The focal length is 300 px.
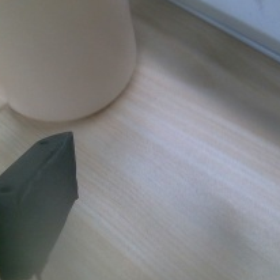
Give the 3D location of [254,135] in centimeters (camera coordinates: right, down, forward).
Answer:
(6.4, -0.3, 16.0)

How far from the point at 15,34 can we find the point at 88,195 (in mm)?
84

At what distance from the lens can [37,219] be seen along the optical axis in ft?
0.245

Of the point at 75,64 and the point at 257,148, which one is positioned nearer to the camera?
the point at 75,64

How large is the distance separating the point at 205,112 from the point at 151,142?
0.118 ft

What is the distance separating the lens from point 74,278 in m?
0.141

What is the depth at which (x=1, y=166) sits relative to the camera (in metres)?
0.164

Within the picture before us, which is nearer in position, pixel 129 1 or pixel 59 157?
pixel 59 157

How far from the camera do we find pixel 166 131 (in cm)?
16.4

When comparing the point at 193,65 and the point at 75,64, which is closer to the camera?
the point at 75,64

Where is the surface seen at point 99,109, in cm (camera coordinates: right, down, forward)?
(-2.3, -1.8, 17.2)

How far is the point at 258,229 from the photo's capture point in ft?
0.464

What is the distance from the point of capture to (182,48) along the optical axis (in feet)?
0.606

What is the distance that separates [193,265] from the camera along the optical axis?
13.8 centimetres

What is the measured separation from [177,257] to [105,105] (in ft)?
0.289

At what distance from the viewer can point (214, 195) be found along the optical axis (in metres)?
0.149

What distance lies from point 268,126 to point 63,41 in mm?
115
